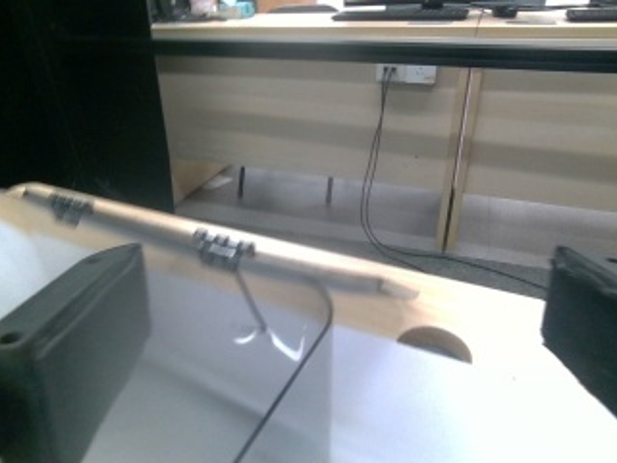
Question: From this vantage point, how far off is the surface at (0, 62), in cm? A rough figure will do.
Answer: approx. 116 centimetres

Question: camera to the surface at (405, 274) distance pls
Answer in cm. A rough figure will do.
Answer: approx. 35 centimetres

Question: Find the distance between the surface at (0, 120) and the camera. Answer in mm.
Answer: approx. 1193 millimetres

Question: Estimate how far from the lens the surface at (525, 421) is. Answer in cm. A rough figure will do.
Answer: approx. 21 centimetres

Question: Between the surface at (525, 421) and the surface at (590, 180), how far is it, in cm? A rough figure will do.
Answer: approx. 122 centimetres

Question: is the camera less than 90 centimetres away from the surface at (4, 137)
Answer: nope

